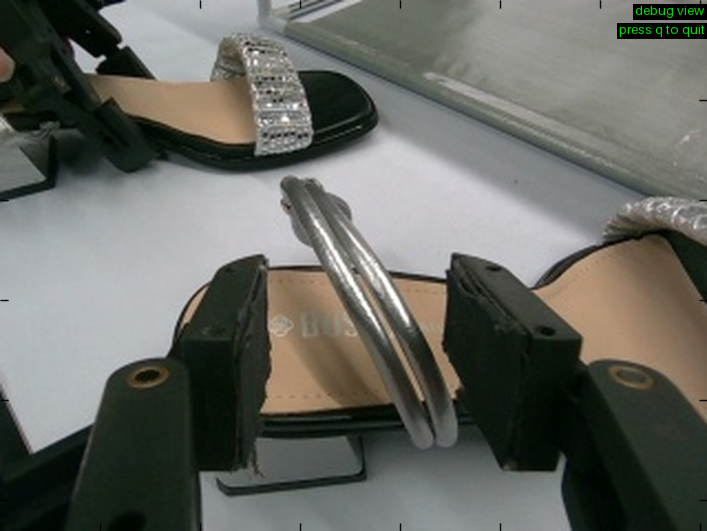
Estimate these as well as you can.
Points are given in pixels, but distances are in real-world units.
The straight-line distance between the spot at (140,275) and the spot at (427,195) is 5.8 inches.
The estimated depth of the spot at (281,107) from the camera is 9.9 inches.
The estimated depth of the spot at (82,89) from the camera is 9.1 inches.
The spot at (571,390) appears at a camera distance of 2.9 inches.
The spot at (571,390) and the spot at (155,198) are 9.3 inches apart.
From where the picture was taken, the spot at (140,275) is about 8.6 inches away.
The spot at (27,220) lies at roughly 9.6 inches from the camera.
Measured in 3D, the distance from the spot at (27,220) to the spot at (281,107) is 5.9 inches.
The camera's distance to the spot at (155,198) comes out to 10.0 inches.
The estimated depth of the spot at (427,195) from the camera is 10.0 inches.
